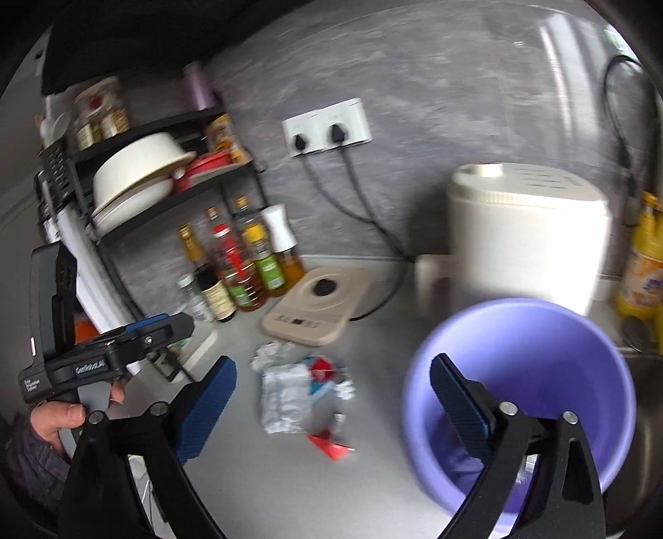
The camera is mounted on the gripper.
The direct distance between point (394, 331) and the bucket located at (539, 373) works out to 26cm.
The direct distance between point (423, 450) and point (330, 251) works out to 53cm.
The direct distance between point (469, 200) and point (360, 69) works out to 33cm.
